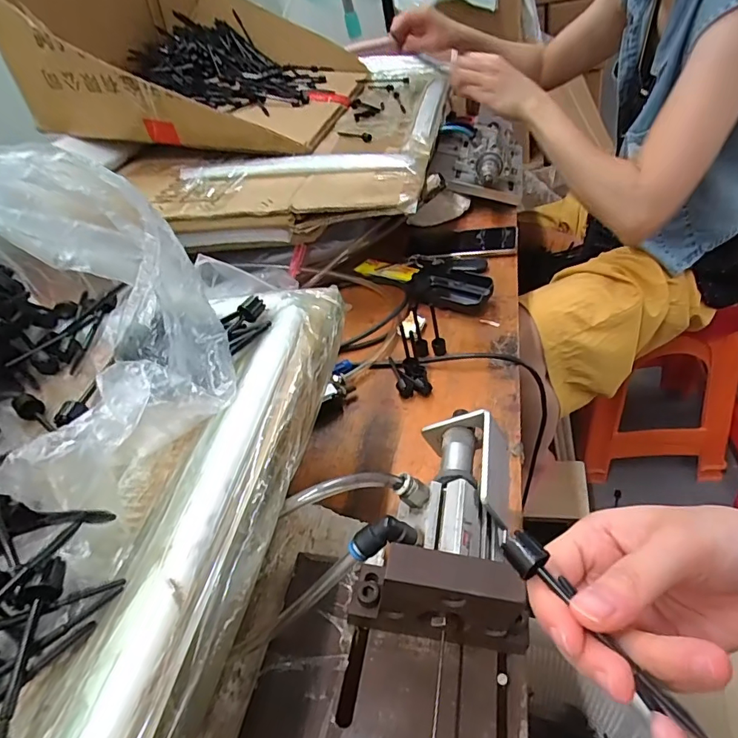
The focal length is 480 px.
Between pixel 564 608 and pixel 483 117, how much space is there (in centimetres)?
90.1

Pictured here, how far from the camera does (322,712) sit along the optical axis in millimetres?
241

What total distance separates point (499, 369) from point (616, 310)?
315 millimetres

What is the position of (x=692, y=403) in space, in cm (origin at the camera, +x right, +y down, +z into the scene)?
(89.0, 9.6, 120.6)

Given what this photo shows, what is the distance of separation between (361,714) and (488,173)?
27.04 inches

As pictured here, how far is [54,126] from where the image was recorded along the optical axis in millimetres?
796

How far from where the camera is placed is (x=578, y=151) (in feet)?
1.980

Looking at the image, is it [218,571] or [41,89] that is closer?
[218,571]

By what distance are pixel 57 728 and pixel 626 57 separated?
989mm

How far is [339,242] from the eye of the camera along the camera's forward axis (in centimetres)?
69.8

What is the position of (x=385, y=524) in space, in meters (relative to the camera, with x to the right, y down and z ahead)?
(0.010, 0.083, 0.246)

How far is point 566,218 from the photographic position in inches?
40.21

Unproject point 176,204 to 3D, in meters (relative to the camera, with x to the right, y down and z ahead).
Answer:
(-0.242, -0.208, 0.662)

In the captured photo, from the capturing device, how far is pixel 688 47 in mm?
573

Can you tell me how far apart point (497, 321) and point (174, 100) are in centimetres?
52.9

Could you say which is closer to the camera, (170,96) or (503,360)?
(503,360)

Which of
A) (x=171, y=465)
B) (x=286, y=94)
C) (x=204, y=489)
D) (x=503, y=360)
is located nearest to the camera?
(x=204, y=489)

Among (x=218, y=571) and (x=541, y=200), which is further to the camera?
(x=541, y=200)

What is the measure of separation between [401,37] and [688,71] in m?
0.498

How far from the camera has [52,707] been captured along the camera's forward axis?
190mm

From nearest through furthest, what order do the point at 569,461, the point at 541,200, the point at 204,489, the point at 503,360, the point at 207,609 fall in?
the point at 207,609 < the point at 204,489 < the point at 503,360 < the point at 569,461 < the point at 541,200

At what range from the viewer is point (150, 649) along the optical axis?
0.184 metres

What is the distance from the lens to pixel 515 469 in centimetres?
38.5
